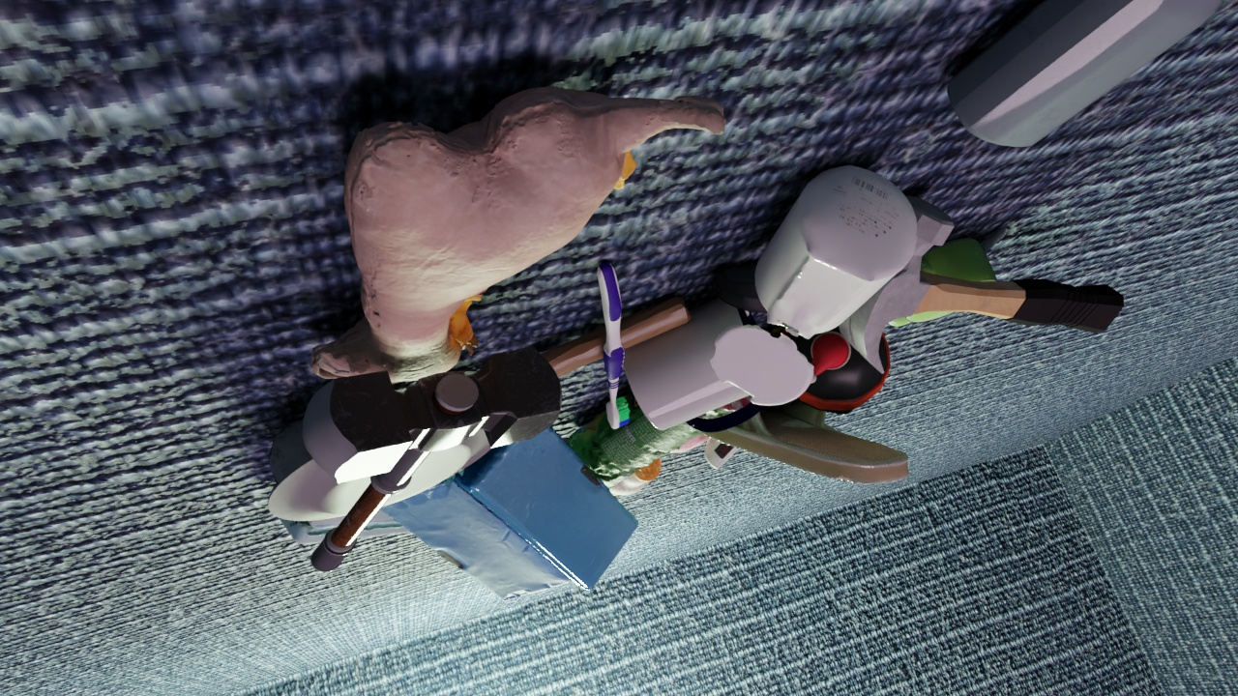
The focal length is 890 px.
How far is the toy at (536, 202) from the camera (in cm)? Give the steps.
Opposite edges: (320, 376), (641, 97)
Physical size parallel to the image plane ≈ 21.8 cm
Size in pixels = √((641 - 320)² + (376 - 97)²) = 425 px
Distance from the camera = focal length × physical size / size in pixels = 890 × 21.8 / 425 = 45.7 cm
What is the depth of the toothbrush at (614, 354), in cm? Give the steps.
Opposite edges: (608, 261), (617, 429)
Physical size parallel to the image plane ≈ 12.0 cm
Size in pixels = √((617 - 608)² + (429 - 261)²) = 168 px
Distance from the camera = focal length × physical size / size in pixels = 890 × 12.0 / 168 = 63.6 cm
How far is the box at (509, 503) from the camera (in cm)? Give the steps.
Opposite edges: (476, 462), (592, 587)
Physical size parallel to the image plane ≈ 15.9 cm
Size in pixels = √((592 - 476)² + (587 - 462)²) = 171 px
Distance from the camera = focal length × physical size / size in pixels = 890 × 15.9 / 171 = 82.8 cm
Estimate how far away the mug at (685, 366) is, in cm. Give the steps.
Opposite edges: (625, 374), (743, 324)
Physical size parallel to the image plane ≈ 10.1 cm
Size in pixels = √((743 - 625)² + (374 - 324)²) = 128 px
Distance from the camera = focal length × physical size / size in pixels = 890 × 10.1 / 128 = 70.2 cm
